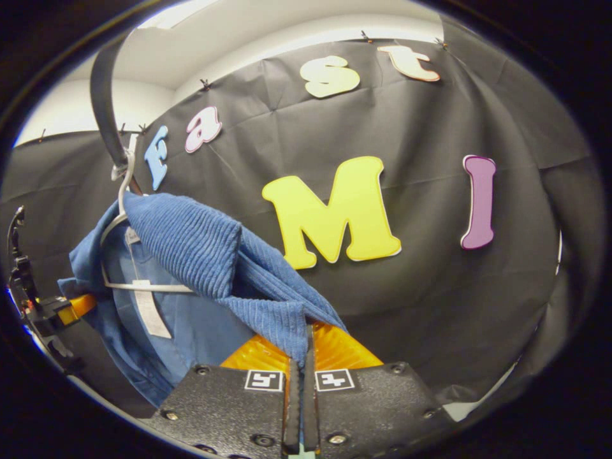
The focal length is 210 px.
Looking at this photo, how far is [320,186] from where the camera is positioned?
54.1 centimetres

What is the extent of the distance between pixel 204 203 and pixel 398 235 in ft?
2.14

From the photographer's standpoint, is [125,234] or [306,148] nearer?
[125,234]

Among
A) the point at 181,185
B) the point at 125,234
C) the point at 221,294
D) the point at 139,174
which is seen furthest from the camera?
the point at 139,174

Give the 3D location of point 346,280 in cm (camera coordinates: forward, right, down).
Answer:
(53.2, 11.1, 15.6)

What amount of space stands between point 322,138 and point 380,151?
175 millimetres

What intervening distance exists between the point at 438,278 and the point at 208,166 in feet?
2.88

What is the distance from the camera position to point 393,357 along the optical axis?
528mm

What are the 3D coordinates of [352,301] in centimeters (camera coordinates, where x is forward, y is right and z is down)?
(53.1, 13.3, 22.8)

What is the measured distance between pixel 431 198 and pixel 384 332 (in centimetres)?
46.2

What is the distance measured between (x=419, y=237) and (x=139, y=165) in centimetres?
139.1

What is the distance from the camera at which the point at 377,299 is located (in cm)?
50.9

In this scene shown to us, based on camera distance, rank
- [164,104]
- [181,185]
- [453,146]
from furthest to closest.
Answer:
[164,104], [181,185], [453,146]

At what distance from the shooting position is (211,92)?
66.4 centimetres

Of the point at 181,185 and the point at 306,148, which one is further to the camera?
the point at 181,185

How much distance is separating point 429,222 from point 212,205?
27.17 inches

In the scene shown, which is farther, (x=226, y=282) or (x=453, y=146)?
(x=453, y=146)

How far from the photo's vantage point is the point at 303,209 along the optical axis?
0.55 m

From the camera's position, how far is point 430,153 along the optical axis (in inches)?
17.09

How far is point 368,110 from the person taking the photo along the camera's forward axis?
1.607 feet

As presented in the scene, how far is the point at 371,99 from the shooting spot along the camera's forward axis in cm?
48.6

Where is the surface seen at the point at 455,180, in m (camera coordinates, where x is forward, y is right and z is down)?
(0.415, 0.393, -0.148)

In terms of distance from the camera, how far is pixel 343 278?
535 mm
